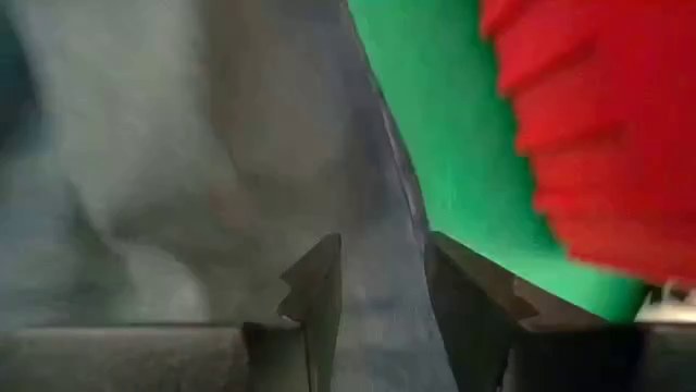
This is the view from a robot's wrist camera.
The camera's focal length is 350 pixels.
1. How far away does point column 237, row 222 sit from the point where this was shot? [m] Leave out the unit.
0.156
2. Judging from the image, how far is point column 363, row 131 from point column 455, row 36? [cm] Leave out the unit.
7.2
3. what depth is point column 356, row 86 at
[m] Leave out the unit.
0.162
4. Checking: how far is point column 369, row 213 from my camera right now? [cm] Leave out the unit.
16.1
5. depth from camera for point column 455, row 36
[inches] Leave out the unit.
7.0
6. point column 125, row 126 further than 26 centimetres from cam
Nope.
